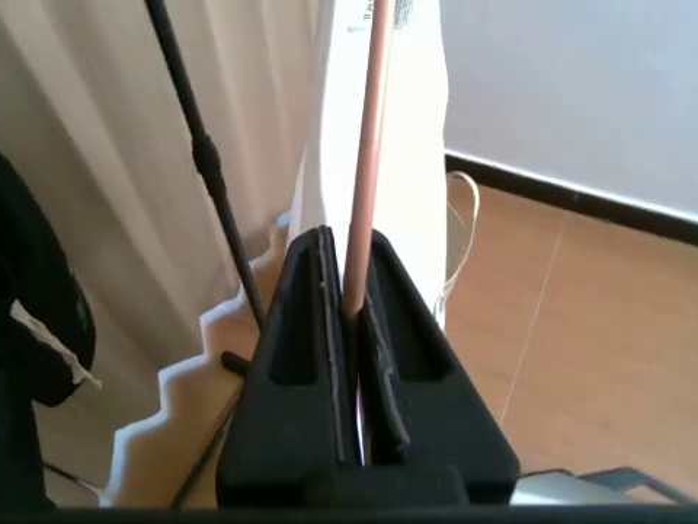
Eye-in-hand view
am i right that point 697,205 is further from camera than point 589,427
Options: No | Yes
Yes
am i right that point 530,251 is further from camera than point 665,424
Options: No | Yes
Yes
Estimate the camera's range to point 471,35.
Options: 2.5ft | 4.4ft
4.4ft
Estimate how far from the lens point 550,25 is.
Options: 4.0ft | 34.6ft | 8.2ft | 16.8ft
4.0ft
camera to point 230,393 distance pls
Options: 4.1ft | 7.9ft
4.1ft
How far off is point 589,427 from point 697,205?
Options: 3.4ft | 2.3ft
2.3ft
Give the 3D distance separating point 665,424 and point 471,35.
Options: 6.5ft | 2.0ft | 3.6ft | 11.9ft
3.6ft
